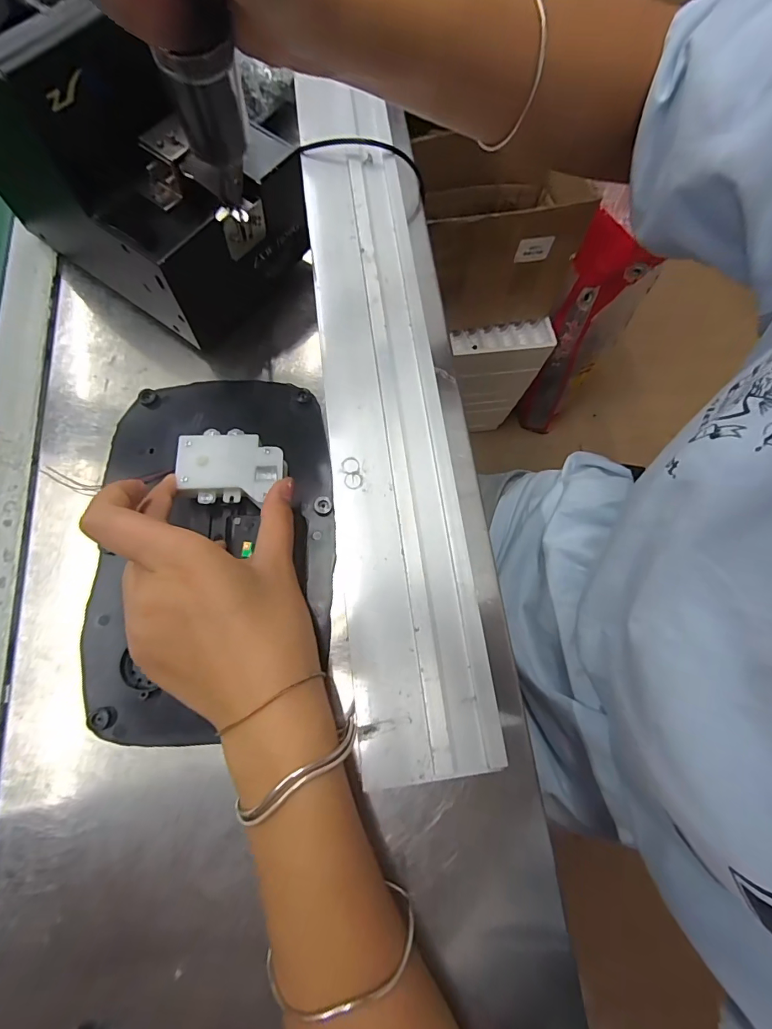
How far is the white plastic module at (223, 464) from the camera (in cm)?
26.6
